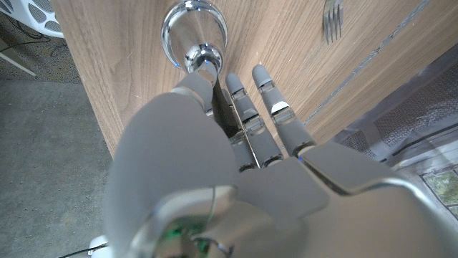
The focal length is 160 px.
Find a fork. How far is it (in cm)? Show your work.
Pixel: (333, 13)
Edges: (323, 22), (342, 22)
Apparent size = 342 − 323 = 19 px
Physical size ≈ 2.7 cm
Depth = focal length × physical size / apparent size = 160 × 2.7 / 19 = 22.7 cm
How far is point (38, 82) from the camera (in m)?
1.02
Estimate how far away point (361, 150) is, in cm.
52.7
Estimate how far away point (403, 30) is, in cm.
28.4
